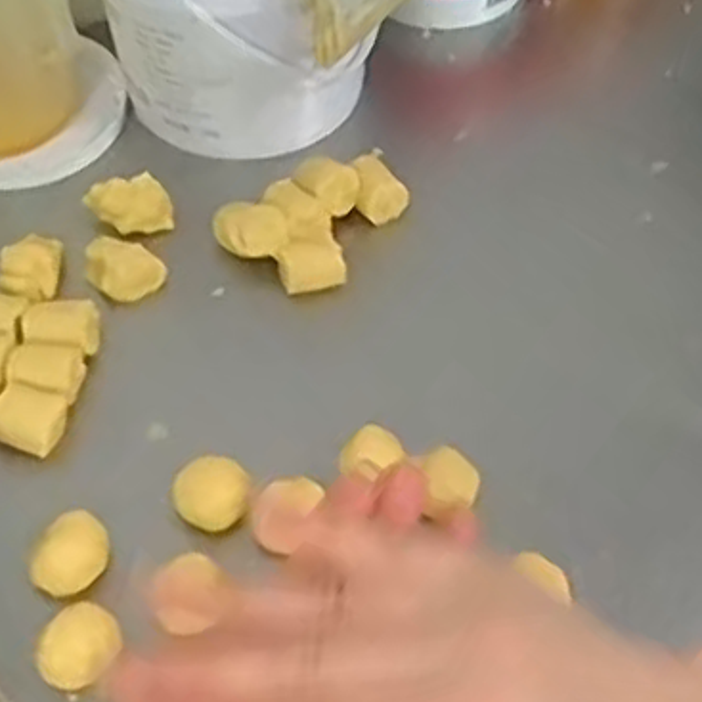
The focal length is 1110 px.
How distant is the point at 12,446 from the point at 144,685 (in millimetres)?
409

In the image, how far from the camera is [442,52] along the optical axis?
3.052ft

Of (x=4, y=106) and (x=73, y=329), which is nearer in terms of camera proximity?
(x=73, y=329)

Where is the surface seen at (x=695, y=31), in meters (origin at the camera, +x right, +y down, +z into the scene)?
(0.292, -0.271, 0.918)

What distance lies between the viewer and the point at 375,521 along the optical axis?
1.098ft

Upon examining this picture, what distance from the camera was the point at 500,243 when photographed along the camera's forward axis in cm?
79.4

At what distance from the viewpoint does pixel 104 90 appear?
0.87 metres

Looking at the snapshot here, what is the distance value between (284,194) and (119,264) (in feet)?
0.41

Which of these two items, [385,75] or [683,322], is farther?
[385,75]

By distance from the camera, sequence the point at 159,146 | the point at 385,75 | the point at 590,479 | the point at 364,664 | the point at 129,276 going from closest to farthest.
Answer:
the point at 364,664
the point at 590,479
the point at 129,276
the point at 159,146
the point at 385,75

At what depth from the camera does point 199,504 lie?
66.0 cm

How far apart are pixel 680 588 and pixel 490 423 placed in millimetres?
150

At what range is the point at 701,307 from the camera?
2.536 feet

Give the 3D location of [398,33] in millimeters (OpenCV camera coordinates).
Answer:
(41, -273, 939)

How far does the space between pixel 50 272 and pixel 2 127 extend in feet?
0.45

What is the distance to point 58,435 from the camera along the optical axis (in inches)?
27.15

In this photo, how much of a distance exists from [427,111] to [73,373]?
38.0 cm

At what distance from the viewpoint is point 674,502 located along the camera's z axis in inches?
26.80

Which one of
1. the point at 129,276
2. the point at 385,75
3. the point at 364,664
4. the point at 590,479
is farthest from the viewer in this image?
the point at 385,75

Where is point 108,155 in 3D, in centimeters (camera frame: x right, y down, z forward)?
(-18.1, -14.6, 82.7)

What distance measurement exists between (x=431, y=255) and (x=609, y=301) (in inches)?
5.11

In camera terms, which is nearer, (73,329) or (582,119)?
(73,329)

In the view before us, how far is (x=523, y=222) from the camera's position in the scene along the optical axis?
80.5 cm
